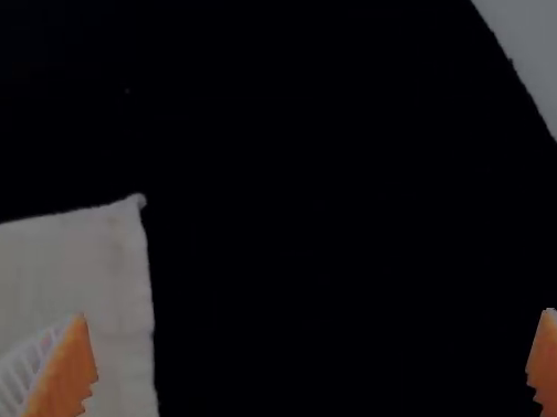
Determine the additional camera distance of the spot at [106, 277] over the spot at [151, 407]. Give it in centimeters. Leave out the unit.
4.8
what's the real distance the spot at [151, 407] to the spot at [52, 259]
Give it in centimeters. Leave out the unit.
11.1
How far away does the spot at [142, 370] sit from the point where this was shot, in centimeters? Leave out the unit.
26.8
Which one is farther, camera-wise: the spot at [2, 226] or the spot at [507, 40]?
spot at [507, 40]
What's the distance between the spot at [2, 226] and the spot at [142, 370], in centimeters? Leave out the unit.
14.5
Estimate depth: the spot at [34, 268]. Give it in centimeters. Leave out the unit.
31.6
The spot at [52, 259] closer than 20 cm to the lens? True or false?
false
